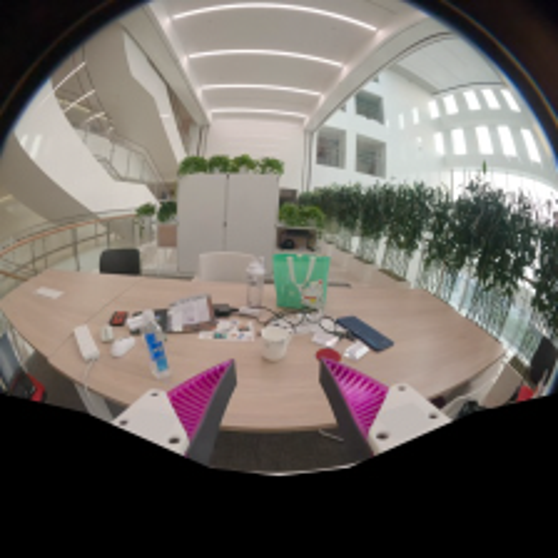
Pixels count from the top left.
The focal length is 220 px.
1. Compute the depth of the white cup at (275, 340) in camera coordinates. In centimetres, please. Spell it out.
sixty-four centimetres
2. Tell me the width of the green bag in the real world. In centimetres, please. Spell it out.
twenty-five centimetres
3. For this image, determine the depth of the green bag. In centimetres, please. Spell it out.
one hundred two centimetres
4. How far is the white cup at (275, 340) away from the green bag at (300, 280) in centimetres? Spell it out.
forty-three centimetres
